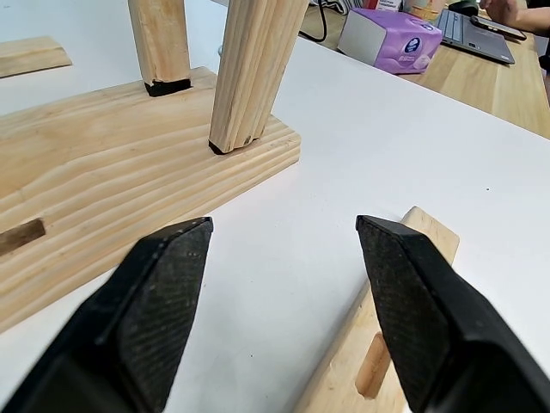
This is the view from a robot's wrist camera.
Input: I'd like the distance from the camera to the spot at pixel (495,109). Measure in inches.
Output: 15.9
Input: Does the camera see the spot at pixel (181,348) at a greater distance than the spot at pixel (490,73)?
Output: No
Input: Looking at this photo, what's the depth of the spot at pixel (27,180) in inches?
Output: 5.9
